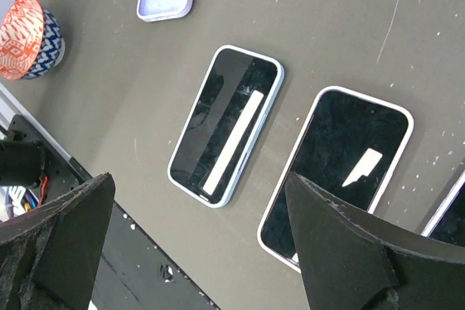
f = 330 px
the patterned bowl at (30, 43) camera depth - 44.2 cm
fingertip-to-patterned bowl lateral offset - 23.9 cm left
